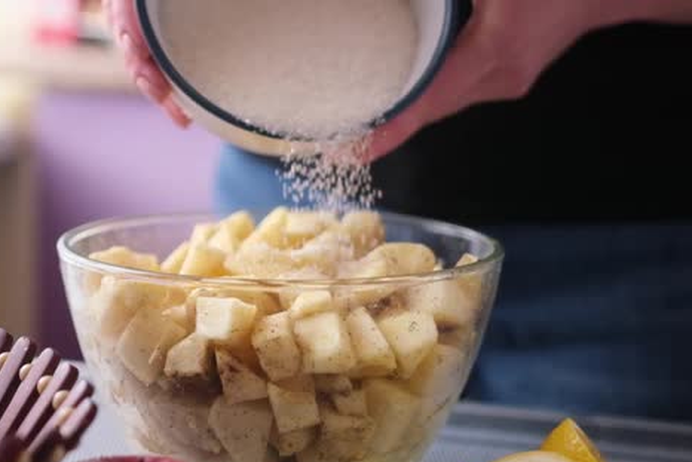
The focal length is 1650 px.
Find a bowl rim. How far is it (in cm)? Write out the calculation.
Location: (262, 281)
Edge pixels: (57, 245), (502, 259)
Size in pixels = sqrt((502 - 57)^2 + (259 - 245)^2) = 445 px
Physical size ≈ 21.0 cm
Depth = focal length * physical size / size in pixels = 1650 * 21.0 / 445 = 77.9 cm
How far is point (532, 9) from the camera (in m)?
0.839
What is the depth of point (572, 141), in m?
1.016
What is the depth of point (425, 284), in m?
0.737
